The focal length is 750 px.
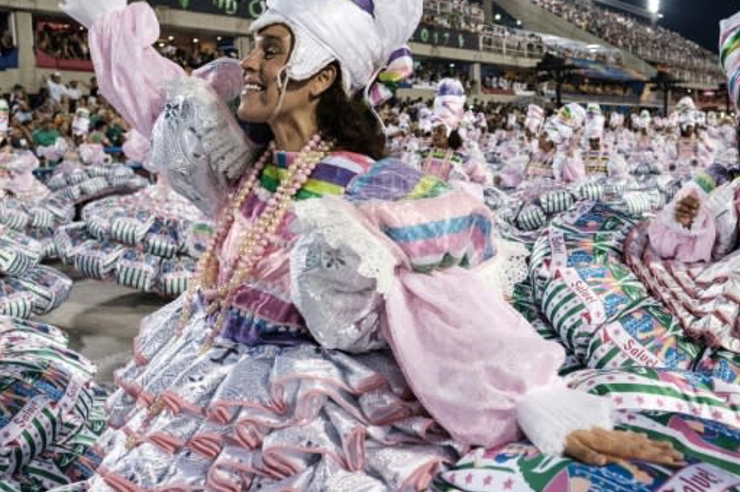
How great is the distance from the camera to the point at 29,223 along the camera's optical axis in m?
8.54

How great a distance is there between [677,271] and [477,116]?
16107 millimetres

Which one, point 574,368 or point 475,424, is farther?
point 574,368

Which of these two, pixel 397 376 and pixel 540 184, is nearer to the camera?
pixel 397 376

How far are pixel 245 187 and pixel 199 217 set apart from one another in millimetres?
5291

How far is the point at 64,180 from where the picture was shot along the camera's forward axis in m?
11.1

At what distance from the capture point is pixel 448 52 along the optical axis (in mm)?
25153

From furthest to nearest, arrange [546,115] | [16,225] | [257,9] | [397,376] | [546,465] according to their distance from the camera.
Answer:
1. [546,115]
2. [257,9]
3. [16,225]
4. [397,376]
5. [546,465]

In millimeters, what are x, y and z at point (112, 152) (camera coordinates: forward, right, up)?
(13018, -4351, 1598)

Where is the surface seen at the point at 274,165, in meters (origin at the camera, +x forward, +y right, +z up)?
(1.78, -0.22, 0.19)

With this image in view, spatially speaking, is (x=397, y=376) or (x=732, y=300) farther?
(x=732, y=300)

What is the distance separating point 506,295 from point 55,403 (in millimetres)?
2140

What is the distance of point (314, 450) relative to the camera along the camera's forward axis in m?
1.36

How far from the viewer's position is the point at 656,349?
8.72 feet

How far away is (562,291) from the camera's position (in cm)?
302

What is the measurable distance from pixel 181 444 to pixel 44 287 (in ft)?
15.3

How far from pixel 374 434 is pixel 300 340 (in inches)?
10.5

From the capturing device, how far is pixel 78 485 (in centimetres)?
178

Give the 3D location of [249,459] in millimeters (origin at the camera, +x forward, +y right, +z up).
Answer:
(1409, -215, -385)

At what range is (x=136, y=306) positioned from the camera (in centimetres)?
687

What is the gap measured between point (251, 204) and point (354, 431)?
25.4 inches

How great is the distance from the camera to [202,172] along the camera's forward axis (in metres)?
1.84

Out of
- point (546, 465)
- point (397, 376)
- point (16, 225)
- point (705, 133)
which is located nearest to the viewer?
point (546, 465)
